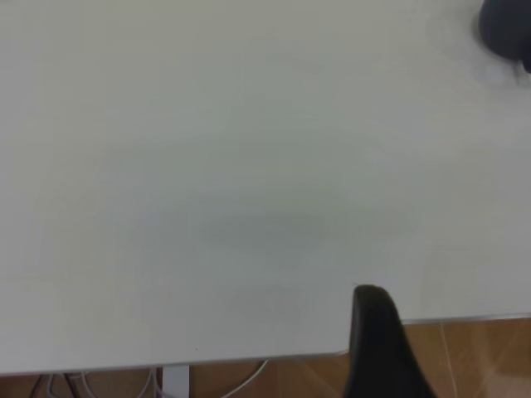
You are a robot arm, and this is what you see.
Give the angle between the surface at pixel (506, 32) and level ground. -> 87°
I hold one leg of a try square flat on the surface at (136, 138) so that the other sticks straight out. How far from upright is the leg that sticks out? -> 0°
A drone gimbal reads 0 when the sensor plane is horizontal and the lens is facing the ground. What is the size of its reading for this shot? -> 25°
